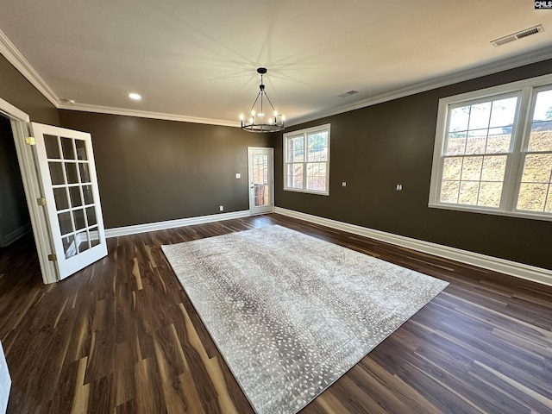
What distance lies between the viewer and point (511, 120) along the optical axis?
2.91 metres

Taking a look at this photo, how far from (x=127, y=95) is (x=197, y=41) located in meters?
2.39

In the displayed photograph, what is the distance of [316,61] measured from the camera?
2758 millimetres

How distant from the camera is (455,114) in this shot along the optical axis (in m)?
3.38

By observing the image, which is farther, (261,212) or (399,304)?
(261,212)

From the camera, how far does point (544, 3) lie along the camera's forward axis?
183 cm

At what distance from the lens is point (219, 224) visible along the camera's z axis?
230 inches

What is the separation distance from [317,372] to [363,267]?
1942 millimetres

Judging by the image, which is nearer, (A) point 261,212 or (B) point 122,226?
(B) point 122,226

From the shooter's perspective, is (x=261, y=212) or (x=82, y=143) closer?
(x=82, y=143)

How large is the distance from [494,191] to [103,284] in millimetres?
5522

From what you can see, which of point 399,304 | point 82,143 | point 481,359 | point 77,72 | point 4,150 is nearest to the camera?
point 481,359

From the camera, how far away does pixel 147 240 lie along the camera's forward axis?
4.65 m

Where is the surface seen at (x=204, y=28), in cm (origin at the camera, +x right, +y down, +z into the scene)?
(-67, -168, 206)

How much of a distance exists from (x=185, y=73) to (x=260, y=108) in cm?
199

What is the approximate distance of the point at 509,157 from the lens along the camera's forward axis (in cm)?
294

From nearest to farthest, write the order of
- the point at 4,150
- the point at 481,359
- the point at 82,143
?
the point at 481,359, the point at 82,143, the point at 4,150

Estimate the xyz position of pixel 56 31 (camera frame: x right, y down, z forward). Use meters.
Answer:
(-2.08, -1.67, 2.09)

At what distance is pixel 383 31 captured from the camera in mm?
2158

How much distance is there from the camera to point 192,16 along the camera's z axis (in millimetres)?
1912

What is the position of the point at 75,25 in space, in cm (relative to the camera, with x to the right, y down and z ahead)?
(-184, -166, 201)

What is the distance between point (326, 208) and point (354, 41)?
376cm

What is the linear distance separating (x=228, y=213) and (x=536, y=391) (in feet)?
19.7
